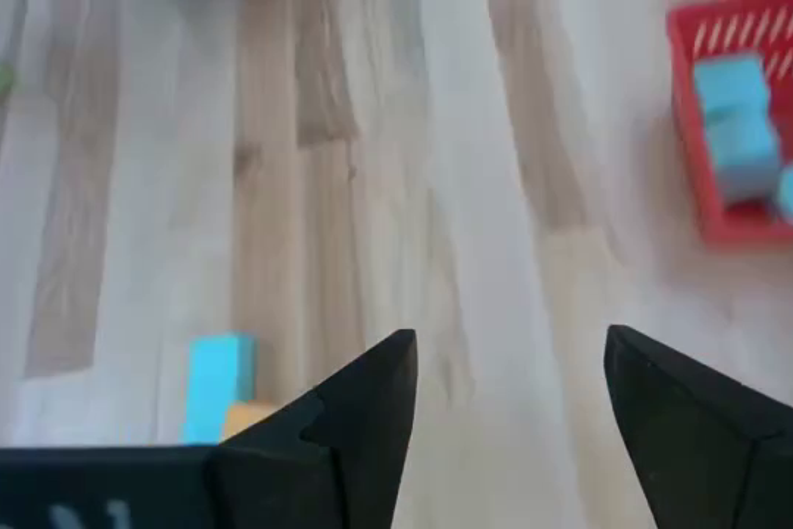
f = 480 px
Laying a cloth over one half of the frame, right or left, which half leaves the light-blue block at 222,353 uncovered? right
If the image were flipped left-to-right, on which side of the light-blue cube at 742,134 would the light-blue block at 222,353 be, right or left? right
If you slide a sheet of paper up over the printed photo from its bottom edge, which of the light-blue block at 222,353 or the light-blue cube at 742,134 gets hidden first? the light-blue block
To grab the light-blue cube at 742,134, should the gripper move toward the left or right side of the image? right
